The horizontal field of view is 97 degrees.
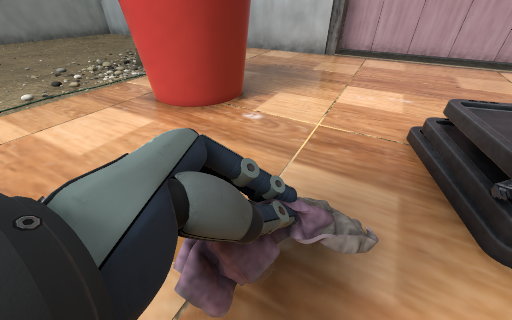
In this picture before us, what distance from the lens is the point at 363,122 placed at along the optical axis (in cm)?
41.9

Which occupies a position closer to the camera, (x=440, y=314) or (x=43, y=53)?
(x=440, y=314)

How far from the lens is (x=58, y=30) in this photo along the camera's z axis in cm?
128.3

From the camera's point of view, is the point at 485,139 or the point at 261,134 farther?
the point at 261,134

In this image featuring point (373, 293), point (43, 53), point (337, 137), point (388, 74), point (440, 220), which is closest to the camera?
point (373, 293)

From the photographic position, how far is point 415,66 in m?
0.796

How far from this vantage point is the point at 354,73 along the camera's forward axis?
710 millimetres

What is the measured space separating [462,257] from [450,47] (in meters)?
0.991

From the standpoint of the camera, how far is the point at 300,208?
0.475ft

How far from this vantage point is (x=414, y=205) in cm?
24.8

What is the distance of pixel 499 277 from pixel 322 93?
44.9 cm

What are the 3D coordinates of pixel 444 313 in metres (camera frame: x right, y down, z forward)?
(0.133, 0.109, 0.161)

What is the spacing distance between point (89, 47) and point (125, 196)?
137.4cm

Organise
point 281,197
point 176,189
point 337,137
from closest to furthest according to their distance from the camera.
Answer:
1. point 176,189
2. point 281,197
3. point 337,137

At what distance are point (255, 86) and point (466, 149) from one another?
44.2 centimetres

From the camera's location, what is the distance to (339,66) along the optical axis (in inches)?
30.99

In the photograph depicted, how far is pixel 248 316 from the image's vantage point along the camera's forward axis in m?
0.159

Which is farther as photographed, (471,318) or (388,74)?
(388,74)

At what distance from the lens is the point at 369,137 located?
0.372 metres

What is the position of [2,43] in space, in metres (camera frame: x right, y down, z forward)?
(-1.239, -0.569, 1.113)

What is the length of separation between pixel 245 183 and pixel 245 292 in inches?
3.67

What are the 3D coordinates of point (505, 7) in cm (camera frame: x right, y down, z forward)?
(81.2, -49.6, 74.1)

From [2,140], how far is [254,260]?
0.463 m
